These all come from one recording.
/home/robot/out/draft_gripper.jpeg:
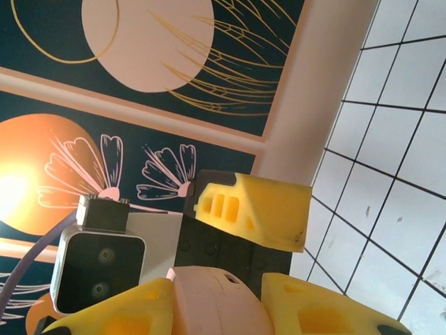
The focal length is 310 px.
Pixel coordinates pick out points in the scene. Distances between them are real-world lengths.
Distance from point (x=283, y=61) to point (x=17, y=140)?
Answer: The distance is about 57.0 centimetres.
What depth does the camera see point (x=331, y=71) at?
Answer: About 69.1 centimetres from the camera.
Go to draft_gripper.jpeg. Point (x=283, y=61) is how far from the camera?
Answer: It's roughly 67.5 centimetres from the lens.
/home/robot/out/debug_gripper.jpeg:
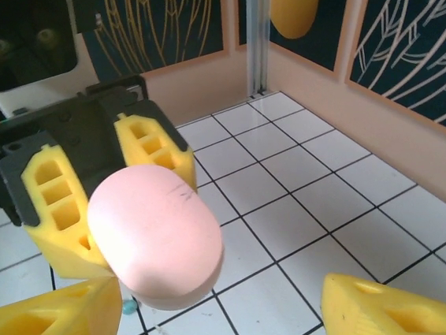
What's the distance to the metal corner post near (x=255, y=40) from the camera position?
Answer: The camera is 78.2 centimetres from the metal corner post near (x=255, y=40).
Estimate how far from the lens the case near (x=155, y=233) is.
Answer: The depth is 10.2 centimetres.
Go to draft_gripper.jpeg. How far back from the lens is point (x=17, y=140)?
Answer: Roughly 60.8 centimetres from the viewpoint.
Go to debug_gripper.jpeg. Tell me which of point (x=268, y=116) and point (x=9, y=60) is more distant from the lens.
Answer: My answer is point (x=268, y=116).
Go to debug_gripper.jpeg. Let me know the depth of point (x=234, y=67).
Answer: Roughly 81.5 centimetres from the viewpoint.
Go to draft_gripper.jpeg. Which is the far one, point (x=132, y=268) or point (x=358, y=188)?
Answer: Point (x=358, y=188) lies farther out.
